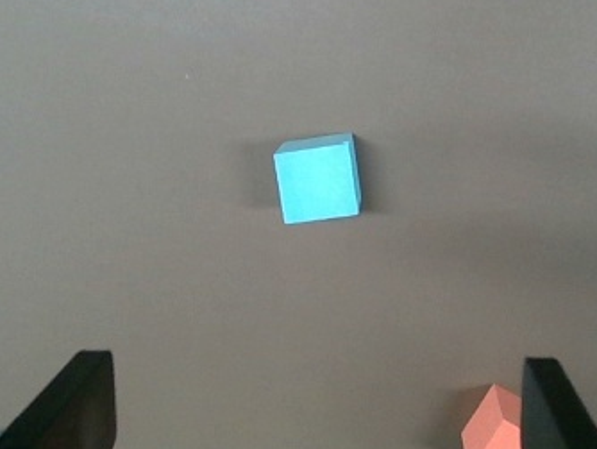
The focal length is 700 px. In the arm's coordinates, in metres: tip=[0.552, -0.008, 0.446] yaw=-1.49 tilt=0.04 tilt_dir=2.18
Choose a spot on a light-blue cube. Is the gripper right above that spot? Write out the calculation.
Light-blue cube: pixel (319, 186)
Where the gripper would land: (371, 145)
Offset right in the image ≈ -0.041 m
Offset up in the image ≈ -0.026 m
Image right, in the arm's axes = (cos(yaw), sin(yaw)) = (cos(-1.49), sin(-1.49)) = (0.081, -0.997)
Image up, in the arm's axes = (-sin(yaw), cos(yaw)) = (0.997, 0.081)
Move = offset right × image right + offset up × image up = -0.041 × (0.081, -0.997) + (-0.026) × (0.997, 0.081) = (-0.029, 0.039) m
Goal = tip + move = (0.552, -0.008) + (-0.029, 0.039) = (0.523, 0.031) m
Length of the move = √((-0.029)² + 0.039²) = 0.049 m
Lined up (within 0.02 m)? 0.049 ≥ 0.02, so no
